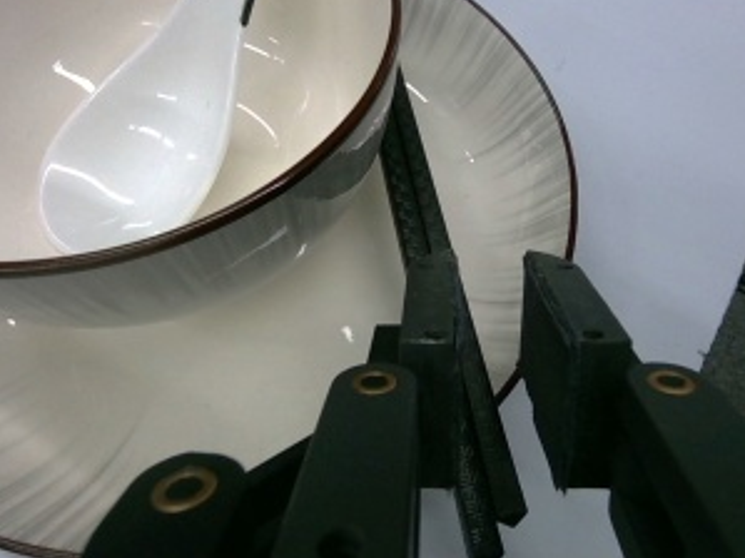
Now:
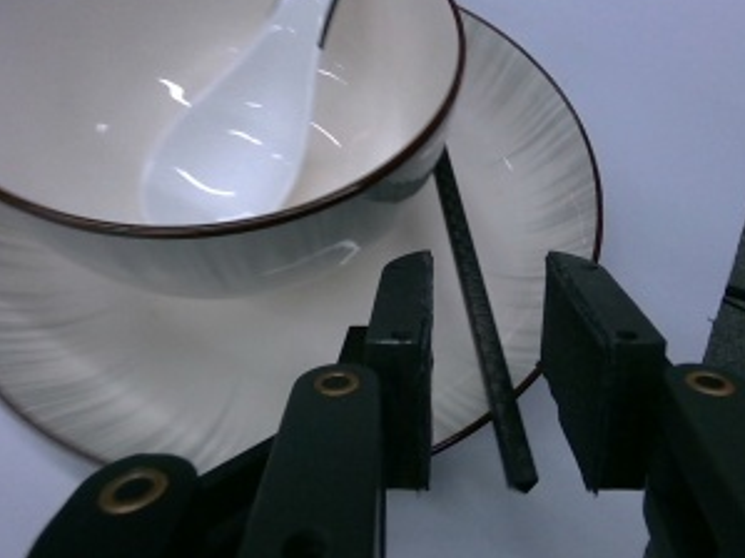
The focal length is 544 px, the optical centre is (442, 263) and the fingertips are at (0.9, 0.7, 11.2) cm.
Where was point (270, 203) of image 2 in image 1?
[186, 205]
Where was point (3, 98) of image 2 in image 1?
out of view
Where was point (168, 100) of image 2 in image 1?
[70, 84]
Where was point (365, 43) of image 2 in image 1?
[300, 7]
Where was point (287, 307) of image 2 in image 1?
[213, 324]
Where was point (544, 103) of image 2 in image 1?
[525, 91]
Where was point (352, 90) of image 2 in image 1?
[288, 69]
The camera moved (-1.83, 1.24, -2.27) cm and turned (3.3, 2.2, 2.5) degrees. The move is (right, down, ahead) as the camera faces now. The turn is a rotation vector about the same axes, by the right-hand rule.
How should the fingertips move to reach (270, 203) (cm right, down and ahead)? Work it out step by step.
In image 1: (186, 205)
Lens distortion: small
Corrected for the turn = (186, 205) rotated by (-3.3, -2.2, -2.5) degrees = (159, 248)
Parallax in x = 159 - 270 = -111 px
Pixels from centre = 159 - 442 = -283 px
Depth = (focal length * move right - pixels from centre * move ahead) / parallax = (544 * (-1.83) - (-283) * (-2.27)) / (-111) = (-995.52 - 642.41) / (-111) = -1637.93 / (-111) = 14.8 cm
Right of the camera = (x - centre x) * depth / focal length = (270 - 442) * 14.8 / 544 = -4.7 cm
Down from the camera = (y - centre y) * depth / focal length = (203 - 263) * 14.8 / 544 = -1.6 cm
From the fingertips = (right, down, depth) - fingertips = (-4.7, -1.6, 14.8) - (0.9, 0.7, 11.2) = (-5.6, -2.3, 3.6) cm
Between the fingers? no
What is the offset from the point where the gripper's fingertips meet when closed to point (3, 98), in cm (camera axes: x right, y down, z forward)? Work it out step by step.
In image 1: out of view, so can't triangulate
Estimated depth ~ 12.3 cm
Right of the camera = (x - centre x) * depth / focal length = (3 - 442) * 12.3 / 544 = -9.9 cm
Down from the camera = (y - centre y) * depth / focal length = (98 - 263) * 12.3 / 544 = -3.7 cm
From the fingertips = (right, down, depth) - fingertips = (-9.9, -3.7, 12.3) - (0.9, 0.7, 11.2) = (-10.8, -4.4, 1.1) cm
Between the fingers? no
